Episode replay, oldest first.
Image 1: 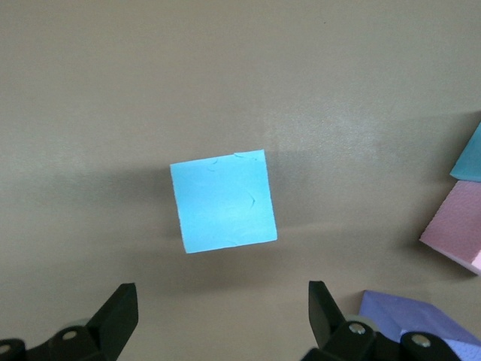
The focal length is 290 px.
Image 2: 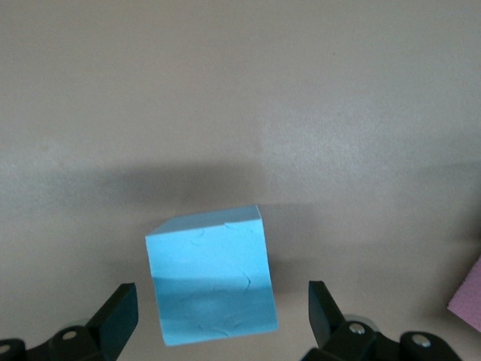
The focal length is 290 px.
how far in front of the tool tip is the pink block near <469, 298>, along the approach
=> 0.028 m more.
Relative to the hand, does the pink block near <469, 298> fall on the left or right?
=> Confirmed: right.
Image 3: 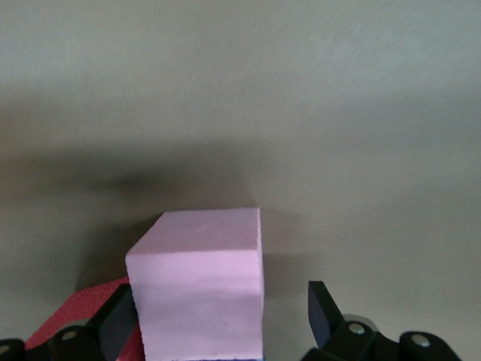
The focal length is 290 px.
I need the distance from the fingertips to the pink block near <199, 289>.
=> Approximately 0.038 m.
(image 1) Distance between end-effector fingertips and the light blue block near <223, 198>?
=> Looks like 0.055 m.
